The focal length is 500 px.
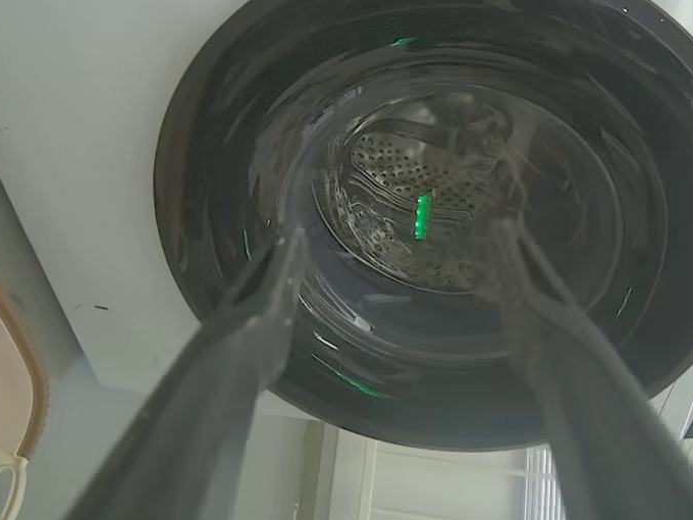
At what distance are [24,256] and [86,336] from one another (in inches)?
4.95

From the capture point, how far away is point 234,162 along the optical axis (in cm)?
42.8

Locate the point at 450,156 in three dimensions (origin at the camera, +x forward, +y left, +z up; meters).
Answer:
(0.455, -0.098, 0.097)

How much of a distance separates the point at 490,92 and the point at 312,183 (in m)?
0.19

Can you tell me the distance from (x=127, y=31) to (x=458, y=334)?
430mm

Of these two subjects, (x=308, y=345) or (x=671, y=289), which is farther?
(x=308, y=345)

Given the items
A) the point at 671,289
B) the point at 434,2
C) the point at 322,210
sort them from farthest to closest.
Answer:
1. the point at 322,210
2. the point at 671,289
3. the point at 434,2

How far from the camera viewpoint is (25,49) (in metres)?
0.46

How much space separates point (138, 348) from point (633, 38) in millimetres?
627

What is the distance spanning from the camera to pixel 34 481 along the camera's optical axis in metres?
0.67

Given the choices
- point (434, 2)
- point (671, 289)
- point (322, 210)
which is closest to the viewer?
point (434, 2)

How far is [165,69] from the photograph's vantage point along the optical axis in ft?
1.41

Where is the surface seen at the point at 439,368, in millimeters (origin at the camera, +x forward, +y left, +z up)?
(548, -102, -117)

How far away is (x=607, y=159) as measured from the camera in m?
0.36

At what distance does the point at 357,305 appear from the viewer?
563 mm

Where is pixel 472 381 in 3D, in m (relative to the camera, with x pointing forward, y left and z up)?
(0.533, -0.134, -0.129)

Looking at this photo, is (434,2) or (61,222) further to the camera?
(61,222)

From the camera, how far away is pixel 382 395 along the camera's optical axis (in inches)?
21.97

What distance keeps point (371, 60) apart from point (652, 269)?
11.40 inches

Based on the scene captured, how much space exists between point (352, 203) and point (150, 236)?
0.21 meters

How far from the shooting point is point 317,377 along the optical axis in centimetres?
55.9

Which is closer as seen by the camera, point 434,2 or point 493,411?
point 434,2

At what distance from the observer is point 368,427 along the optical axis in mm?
566
